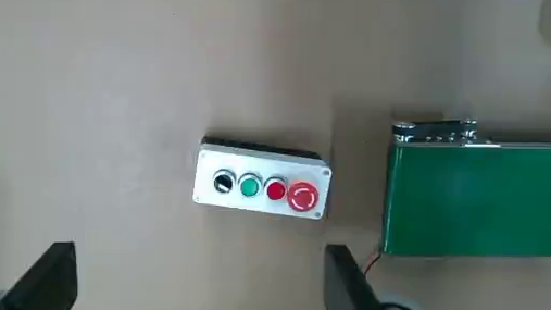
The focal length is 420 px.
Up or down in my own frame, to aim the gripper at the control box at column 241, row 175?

Down

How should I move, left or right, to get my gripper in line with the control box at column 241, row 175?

Right

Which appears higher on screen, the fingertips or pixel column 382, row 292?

The fingertips

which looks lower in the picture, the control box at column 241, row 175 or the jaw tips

The jaw tips

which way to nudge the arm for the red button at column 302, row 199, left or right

Right

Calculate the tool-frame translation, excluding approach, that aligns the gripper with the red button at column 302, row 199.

3.8 inches right, 3.9 inches down

